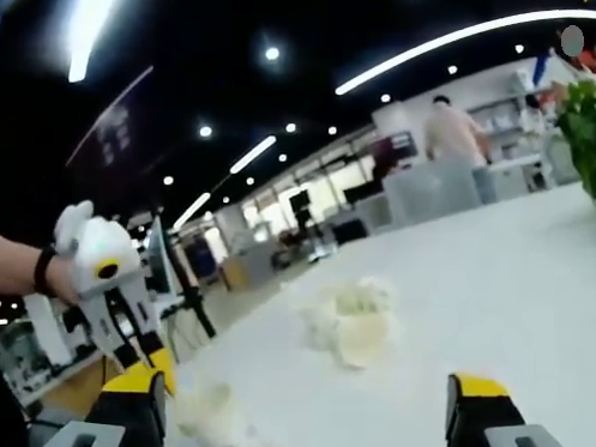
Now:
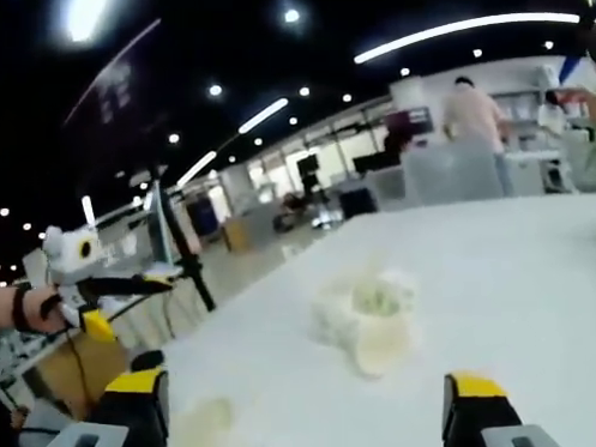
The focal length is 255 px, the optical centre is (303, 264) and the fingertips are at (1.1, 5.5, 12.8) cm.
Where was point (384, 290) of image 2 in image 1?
[363, 295]
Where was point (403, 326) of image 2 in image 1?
[382, 323]
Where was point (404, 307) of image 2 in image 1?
[381, 306]
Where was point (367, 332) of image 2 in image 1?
[347, 330]
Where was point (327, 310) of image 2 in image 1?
[315, 318]
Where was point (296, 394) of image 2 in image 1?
[290, 390]
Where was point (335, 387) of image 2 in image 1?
[323, 380]
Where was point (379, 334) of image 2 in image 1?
[359, 331]
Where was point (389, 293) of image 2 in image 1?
[367, 296]
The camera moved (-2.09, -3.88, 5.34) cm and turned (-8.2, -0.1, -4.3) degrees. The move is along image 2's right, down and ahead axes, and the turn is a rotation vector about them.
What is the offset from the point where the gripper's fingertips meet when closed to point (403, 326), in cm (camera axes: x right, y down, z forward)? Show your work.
Same point in image 1: (382, 323)
Lens distortion: small
Without the rotation = (382, 323) rotated by (8.2, 0.1, 4.3) degrees = (377, 291)
Shift in y = 291 - 326 = -35 px
Pixels from centre = 291 - 264 = 27 px
Depth = (focal length * move down - pixels from centre * move ahead) / shift = (255 * (-3.88) - 27 * 5.34) / (-35) = (-989.4 - 144.18) / (-35) = -1133.58 / (-35) = 32.4 cm
Right of the camera ≈ 13.8 cm
Down from the camera ≈ 8.6 cm
From the fingertips = (right, down, depth) - fingertips = (13.8, 8.6, 32.4) - (1.1, 5.5, 12.8) = (12.7, 3.1, 19.6) cm
Between the fingers? no
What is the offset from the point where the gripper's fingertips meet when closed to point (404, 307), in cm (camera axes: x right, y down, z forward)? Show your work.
Same point in image 1: (381, 306)
Lens distortion: small
Without the rotation = (381, 306) rotated by (8.2, 0.1, 4.3) degrees = (378, 275)
Shift in y = 275 - 307 = -32 px
Pixels from centre = 275 - 264 = 11 px
Depth = (focal length * move down - pixels from centre * move ahead) / shift = (255 * (-3.88) - 11 * 5.34) / (-32) = (-989.4 - 58.74) / (-32) = -1048.14 / (-32) = 32.8 cm
Right of the camera ≈ 14.0 cm
Down from the camera ≈ 6.0 cm
From the fingertips = (right, down, depth) - fingertips = (14.0, 6.0, 32.8) - (1.1, 5.5, 12.8) = (12.9, 0.5, 20.0) cm
Between the fingers? no
